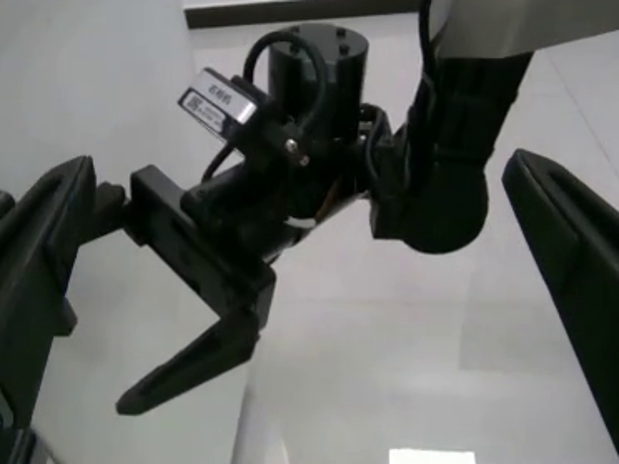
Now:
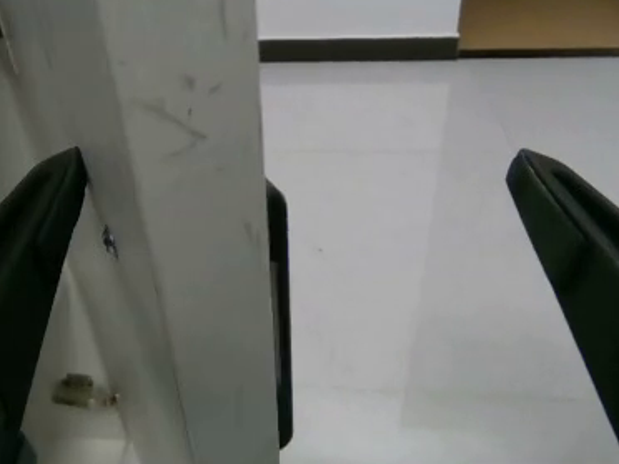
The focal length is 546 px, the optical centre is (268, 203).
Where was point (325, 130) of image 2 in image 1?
[393, 84]
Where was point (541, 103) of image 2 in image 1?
[605, 47]
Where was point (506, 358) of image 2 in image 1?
hidden
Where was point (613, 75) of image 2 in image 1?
out of view
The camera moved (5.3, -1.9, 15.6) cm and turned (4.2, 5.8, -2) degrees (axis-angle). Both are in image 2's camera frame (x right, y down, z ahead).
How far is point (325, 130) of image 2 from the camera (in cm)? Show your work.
Same point in image 1: (393, 84)
Lens distortion: small
Corrected for the turn = (393, 84) rotated by (-4.2, -5.8, 2) degrees = (338, 130)
Parallax in x = 338 - 325 = 13 px
Pixels from centre = 338 - 268 = 70 px
Depth = (focal length · move right - pixels from centre · move ahead) / parallax = (546 · 5.3 - 70 · 15.6) / 13 = (2893.8 - 1092) / 13 = 1801.8 / 13 = 138.6 cm
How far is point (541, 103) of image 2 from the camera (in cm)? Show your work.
Same point in image 1: (605, 47)
Lens distortion: small
Corrected for the turn = (605, 47) rotated by (-4.2, -5.8, 2) degrees = (532, 107)
Parallax in x = 532 - 541 = -9 px, too small to triangulate
Depth ≈ 144.5 cm
